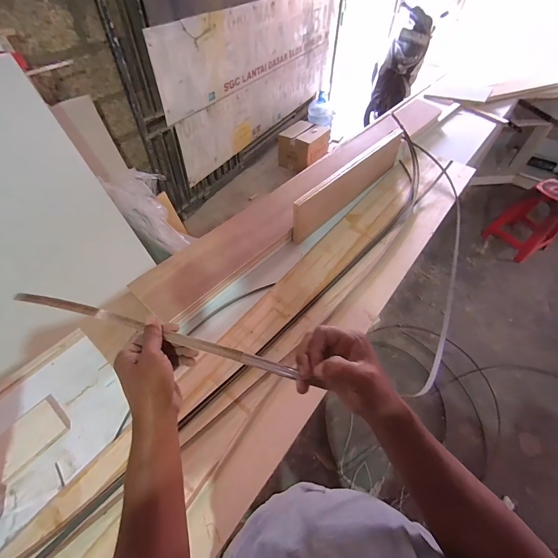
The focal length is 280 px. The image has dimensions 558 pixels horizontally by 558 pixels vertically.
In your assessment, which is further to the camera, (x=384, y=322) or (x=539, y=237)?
(x=539, y=237)

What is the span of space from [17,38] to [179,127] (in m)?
0.860

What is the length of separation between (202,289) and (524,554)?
0.785 meters

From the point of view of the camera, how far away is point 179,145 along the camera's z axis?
2.096 m

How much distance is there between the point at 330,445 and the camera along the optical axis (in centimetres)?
133.8

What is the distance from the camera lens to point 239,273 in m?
0.889

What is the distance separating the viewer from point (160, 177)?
195.4cm

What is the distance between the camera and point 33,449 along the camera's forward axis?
2.089 feet

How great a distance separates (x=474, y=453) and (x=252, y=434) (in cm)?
130.7

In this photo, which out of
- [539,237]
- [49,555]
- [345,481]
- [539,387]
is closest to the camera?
[49,555]

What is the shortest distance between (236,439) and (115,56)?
1.937 meters

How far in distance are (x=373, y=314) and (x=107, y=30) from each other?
1.895 m

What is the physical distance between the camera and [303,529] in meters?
0.325

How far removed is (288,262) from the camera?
101.2 cm

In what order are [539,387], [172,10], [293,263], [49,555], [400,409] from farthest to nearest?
1. [172,10]
2. [539,387]
3. [293,263]
4. [49,555]
5. [400,409]

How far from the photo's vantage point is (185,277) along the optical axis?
85.9cm

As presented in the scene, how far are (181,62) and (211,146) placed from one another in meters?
0.629

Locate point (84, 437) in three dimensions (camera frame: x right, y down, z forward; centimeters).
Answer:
(-46.1, 37.5, 67.4)

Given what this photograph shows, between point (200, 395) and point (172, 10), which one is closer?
point (200, 395)

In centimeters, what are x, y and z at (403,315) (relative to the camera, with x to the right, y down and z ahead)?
(82.8, 24.4, 188.5)

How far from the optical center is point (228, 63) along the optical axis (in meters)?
2.248

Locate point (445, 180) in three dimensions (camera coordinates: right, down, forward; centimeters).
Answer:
(76.4, -45.1, 130.7)
